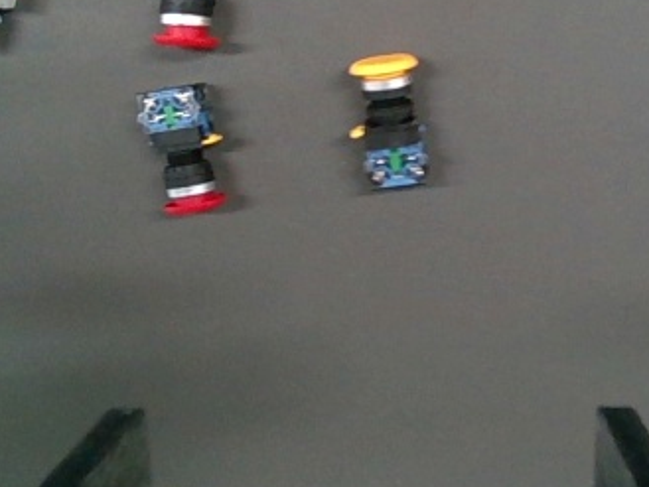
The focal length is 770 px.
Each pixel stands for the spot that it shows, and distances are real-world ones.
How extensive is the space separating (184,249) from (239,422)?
12.7 cm

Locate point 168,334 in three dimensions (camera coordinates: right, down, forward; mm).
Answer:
(-101, 59, 526)

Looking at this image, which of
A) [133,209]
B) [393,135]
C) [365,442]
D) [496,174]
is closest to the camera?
[393,135]

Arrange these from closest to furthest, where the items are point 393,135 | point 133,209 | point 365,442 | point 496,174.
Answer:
point 393,135 < point 496,174 < point 133,209 < point 365,442

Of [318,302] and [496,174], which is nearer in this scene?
[496,174]

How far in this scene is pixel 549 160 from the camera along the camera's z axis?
0.458m

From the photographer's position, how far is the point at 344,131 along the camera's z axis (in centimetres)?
46.9

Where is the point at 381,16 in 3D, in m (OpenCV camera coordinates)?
(0.034, -0.135, 0.444)

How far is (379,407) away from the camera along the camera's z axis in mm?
525

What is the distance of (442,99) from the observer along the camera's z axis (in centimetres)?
45.5

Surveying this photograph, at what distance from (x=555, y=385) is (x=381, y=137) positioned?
0.684 feet

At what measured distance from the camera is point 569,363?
1.636 ft

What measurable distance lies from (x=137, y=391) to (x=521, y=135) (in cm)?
30.8

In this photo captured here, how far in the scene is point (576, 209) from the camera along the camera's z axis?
46.5 centimetres

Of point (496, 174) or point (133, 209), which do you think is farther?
point (133, 209)

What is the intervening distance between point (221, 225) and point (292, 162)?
6.2cm

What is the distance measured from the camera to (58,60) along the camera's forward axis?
47.6 cm

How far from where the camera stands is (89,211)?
1.657 feet

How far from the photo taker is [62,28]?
0.470 m

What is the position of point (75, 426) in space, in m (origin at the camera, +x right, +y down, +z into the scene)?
(-0.168, 0.124, 0.556)

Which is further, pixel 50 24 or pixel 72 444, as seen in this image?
pixel 72 444

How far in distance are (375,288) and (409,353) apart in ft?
0.165
